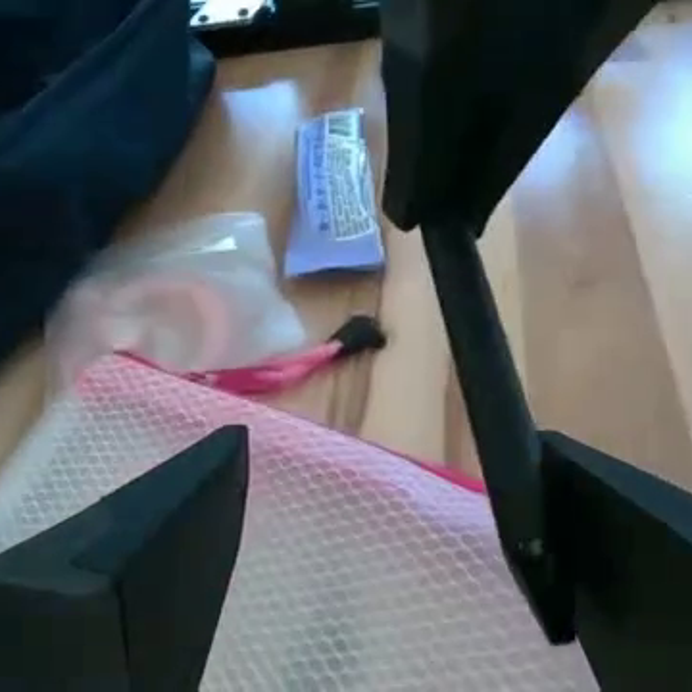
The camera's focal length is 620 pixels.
I need to know whether the purple-and-white packet at (339, 183) is less than 9.2 cm from the hand's fingertips. Answer: No.
